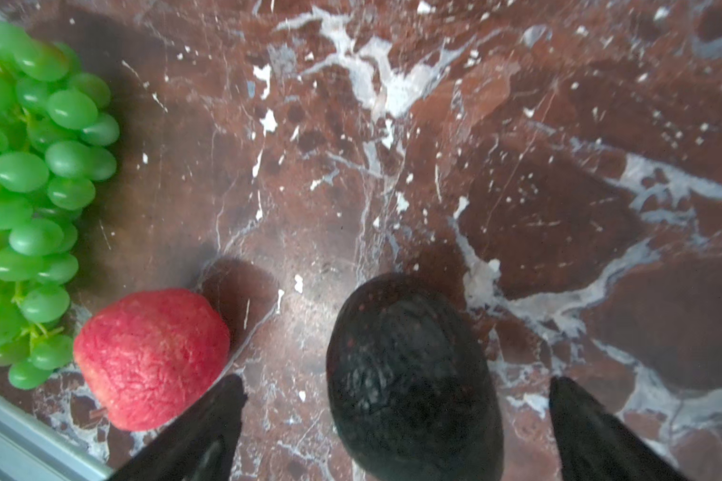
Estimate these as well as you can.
Viewing the camera frame through a mirror by mistake, on which side of the gripper would the red apple @ (151,349) seem to be, right or left?
Right

Supposing the image were spun a quarter turn twice, would the dark pebbly avocado @ (411,392) lie to the right or left of the red apple @ (151,349)?
Left

